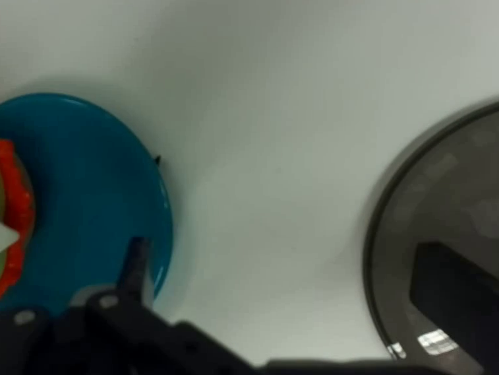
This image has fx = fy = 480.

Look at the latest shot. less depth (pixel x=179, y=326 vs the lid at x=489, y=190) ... Pixel x=179, y=326.
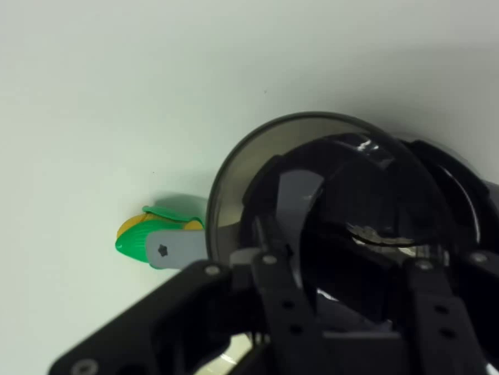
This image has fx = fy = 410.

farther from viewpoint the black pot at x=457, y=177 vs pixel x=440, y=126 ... Pixel x=440, y=126.
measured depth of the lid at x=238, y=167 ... 7in.
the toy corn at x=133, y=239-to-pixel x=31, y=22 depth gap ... 3in.
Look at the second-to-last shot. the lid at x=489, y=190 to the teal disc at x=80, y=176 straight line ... 6in.
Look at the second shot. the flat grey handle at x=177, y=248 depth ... 10in.
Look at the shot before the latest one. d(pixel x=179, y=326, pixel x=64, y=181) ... 4in.
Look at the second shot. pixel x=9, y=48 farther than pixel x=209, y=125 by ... 3in.
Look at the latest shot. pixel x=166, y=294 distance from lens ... 4in.
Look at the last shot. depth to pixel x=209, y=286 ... 4in.
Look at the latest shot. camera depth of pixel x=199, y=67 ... 12in.
